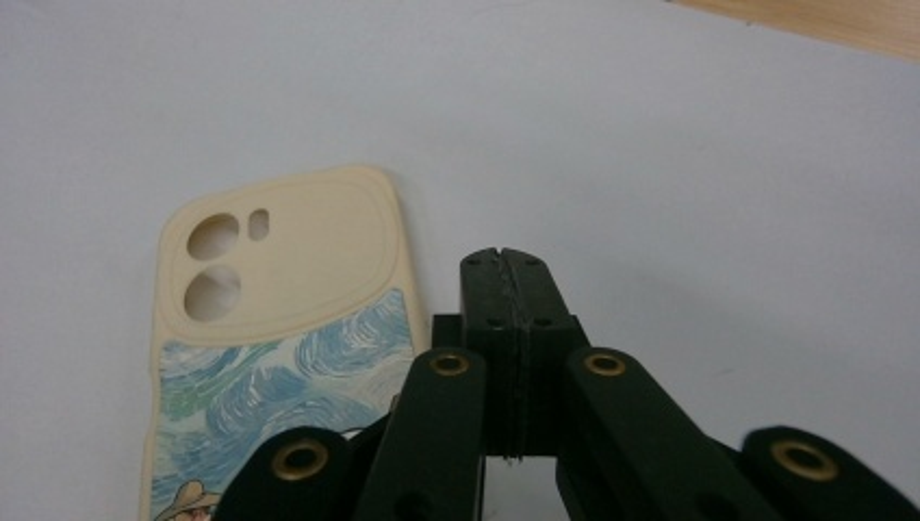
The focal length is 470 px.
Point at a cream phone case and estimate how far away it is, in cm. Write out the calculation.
Pixel: (289, 322)
Edge pixels: (151, 366), (418, 306)
Size in pixels = sqrt((418 - 151)**2 + (366 - 306)**2) = 274 px
Actual size ~ 8.1 cm
Distance = focal length * actual size / size in pixels = 470 * 8.1 / 274 = 13.9 cm
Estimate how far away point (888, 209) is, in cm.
16.0
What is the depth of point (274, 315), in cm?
14.5
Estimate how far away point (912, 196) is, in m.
0.162
